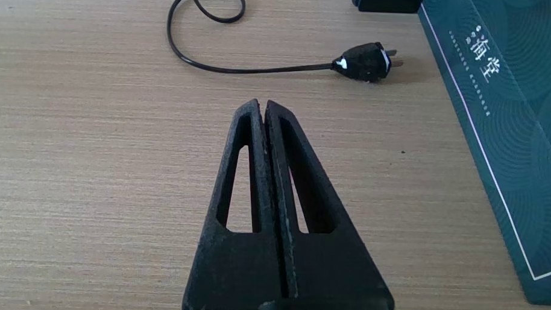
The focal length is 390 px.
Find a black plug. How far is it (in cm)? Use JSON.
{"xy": [363, 64], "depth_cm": 34.4}
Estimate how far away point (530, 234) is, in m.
0.244
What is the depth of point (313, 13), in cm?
40.7
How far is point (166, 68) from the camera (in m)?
0.351
